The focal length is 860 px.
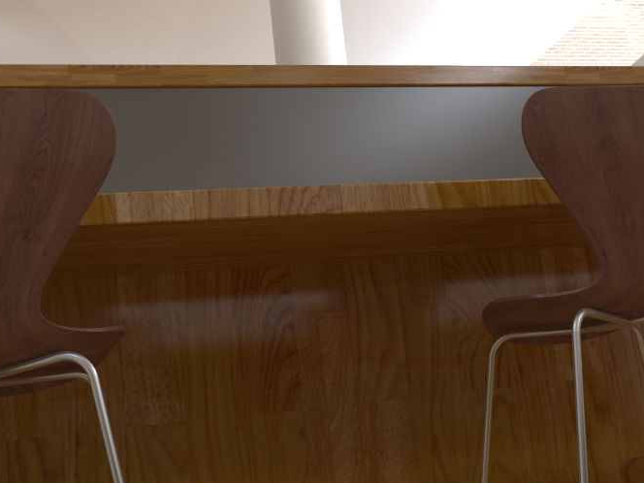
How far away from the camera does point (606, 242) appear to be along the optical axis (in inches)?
50.0

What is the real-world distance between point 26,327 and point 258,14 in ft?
19.3

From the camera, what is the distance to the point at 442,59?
24.2 feet

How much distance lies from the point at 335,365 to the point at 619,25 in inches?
164

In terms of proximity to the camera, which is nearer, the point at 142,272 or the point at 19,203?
the point at 19,203

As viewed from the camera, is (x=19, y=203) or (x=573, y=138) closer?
(x=19, y=203)

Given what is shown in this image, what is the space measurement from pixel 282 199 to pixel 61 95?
394 mm

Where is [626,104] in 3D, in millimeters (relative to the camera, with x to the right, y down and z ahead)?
(457, -206, 1286)

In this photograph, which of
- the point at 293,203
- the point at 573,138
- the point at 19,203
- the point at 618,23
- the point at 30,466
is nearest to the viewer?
the point at 19,203

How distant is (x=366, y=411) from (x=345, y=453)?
95mm

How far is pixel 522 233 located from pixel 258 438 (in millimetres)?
672

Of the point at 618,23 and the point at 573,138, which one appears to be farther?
the point at 618,23

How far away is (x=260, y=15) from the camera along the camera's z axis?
6.68 metres

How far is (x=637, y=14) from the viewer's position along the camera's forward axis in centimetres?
503

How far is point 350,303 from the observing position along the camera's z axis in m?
1.83

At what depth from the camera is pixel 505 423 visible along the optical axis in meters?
1.85

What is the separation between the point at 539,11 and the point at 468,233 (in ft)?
16.2

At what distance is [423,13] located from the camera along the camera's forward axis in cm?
657

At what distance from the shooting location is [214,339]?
1.74 m

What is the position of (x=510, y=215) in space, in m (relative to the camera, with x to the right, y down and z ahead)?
(0.34, -0.05, 1.53)

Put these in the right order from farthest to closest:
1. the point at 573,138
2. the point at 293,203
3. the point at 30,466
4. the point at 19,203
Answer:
1. the point at 30,466
2. the point at 293,203
3. the point at 573,138
4. the point at 19,203

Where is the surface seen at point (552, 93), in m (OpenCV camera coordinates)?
(0.34, -0.22, 1.27)

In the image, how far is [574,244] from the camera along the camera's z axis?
1931 mm
